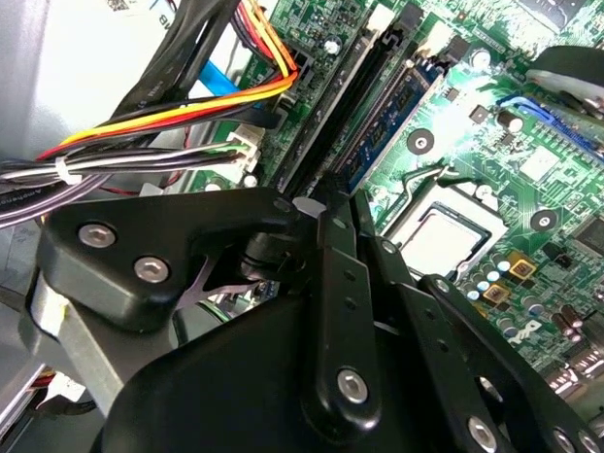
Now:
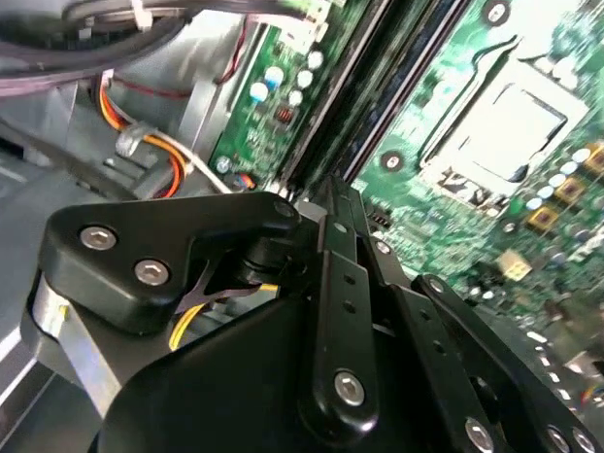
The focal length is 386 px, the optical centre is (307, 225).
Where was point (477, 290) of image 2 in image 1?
hidden
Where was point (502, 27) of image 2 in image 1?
[426, 155]
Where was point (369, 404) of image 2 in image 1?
on the gripper
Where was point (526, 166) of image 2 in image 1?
[455, 271]
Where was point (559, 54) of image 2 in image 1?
[480, 179]
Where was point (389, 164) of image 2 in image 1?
hidden
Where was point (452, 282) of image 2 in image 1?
hidden
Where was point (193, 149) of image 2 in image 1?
hidden
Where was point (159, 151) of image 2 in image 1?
hidden
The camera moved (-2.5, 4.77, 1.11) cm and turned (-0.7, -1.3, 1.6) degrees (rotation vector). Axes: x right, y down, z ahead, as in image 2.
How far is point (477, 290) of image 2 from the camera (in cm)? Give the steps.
Match in image 1: hidden, so can't triangulate
Depth ≈ 22.2 cm
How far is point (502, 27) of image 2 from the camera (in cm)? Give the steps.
Match in image 1: (426, 155)
Lens distortion: small
With the camera's turn undone = (426, 155) rotated by (0.7, 1.3, -1.6) degrees = (434, 146)
Shift in y = 146 - 27 = 119 px
Pixels from centre = 146 - 225 = -79 px
Depth = (focal length × move down - pixels from centre × move ahead) / shift = (386 × 4.77 - (-79) × 1.11) / 119 = (1841.22 - (-87.69)) / 119 = 1928.91 / 119 = 16.2 cm
